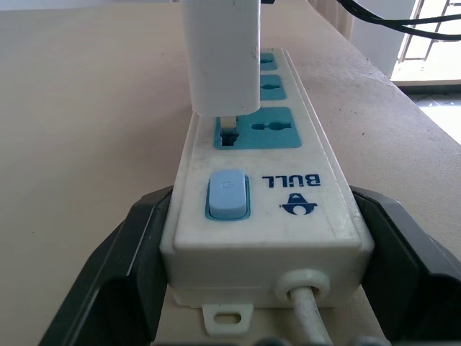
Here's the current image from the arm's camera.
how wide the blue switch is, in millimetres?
12 millimetres

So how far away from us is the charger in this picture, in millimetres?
84 millimetres

